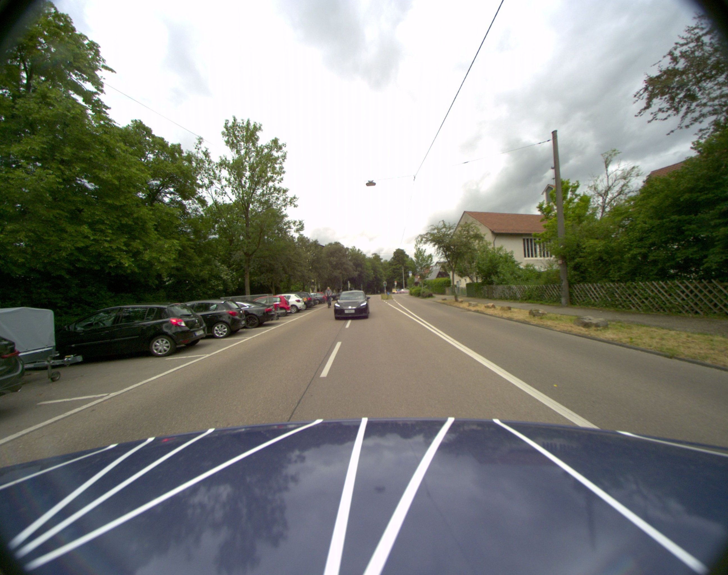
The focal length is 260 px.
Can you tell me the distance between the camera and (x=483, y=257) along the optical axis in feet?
77.9

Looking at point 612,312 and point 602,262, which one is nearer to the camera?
point 612,312

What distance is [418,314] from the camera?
1568cm

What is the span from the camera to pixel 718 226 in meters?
7.04

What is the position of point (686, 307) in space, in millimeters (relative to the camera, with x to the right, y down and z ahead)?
(10407, 568, 8294)

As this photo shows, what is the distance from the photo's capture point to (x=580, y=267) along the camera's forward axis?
12.4m

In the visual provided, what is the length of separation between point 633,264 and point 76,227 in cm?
2613

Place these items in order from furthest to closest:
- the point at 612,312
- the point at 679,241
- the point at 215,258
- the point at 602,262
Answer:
1. the point at 215,258
2. the point at 602,262
3. the point at 612,312
4. the point at 679,241

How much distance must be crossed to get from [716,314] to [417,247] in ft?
101

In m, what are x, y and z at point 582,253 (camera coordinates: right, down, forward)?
(10.56, -1.80, 12.47)

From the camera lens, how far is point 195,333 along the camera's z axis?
7654 mm

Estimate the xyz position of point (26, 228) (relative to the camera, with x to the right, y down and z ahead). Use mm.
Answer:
(-14285, -2606, 10788)

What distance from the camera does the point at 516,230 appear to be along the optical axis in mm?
42216

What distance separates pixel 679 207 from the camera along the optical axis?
25.9 ft

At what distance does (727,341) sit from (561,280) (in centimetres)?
861

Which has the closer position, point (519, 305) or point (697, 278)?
point (697, 278)

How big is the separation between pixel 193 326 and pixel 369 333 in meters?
5.72

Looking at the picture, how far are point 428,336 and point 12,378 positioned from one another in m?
8.77

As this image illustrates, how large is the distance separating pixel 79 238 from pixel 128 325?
395 inches

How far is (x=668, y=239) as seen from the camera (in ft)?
27.5

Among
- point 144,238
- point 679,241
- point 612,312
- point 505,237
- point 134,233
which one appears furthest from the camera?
point 505,237

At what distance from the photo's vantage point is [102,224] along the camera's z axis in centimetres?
1323

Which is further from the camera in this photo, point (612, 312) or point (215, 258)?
point (215, 258)
